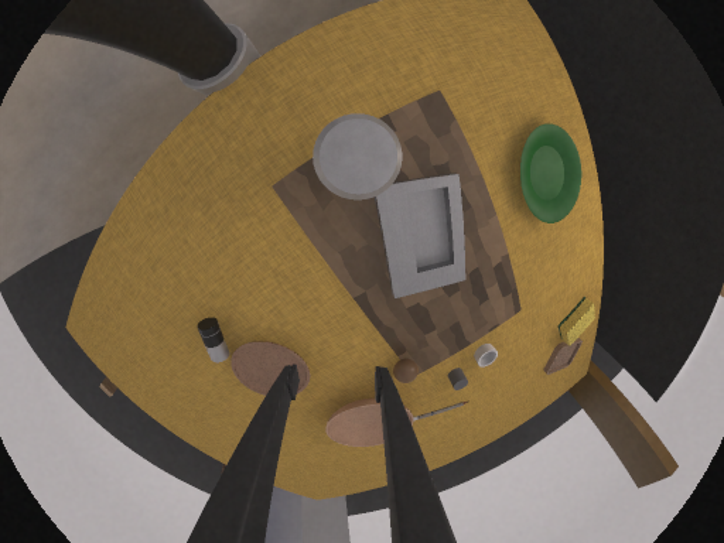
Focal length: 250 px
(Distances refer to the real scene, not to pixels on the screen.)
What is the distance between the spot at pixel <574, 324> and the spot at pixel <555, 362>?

Approx. 6 inches

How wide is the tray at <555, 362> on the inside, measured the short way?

Approx. 3 inches

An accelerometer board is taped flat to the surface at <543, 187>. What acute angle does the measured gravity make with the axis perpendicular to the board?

Approx. 1 deg

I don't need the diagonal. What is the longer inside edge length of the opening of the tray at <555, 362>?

Approx. 4 inches

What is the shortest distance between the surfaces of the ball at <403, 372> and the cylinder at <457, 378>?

Approx. 3 inches

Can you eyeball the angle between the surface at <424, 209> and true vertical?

Approx. 90 deg

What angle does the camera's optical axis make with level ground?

Approx. 65 deg

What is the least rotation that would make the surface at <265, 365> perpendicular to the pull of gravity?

Approx. 0 deg

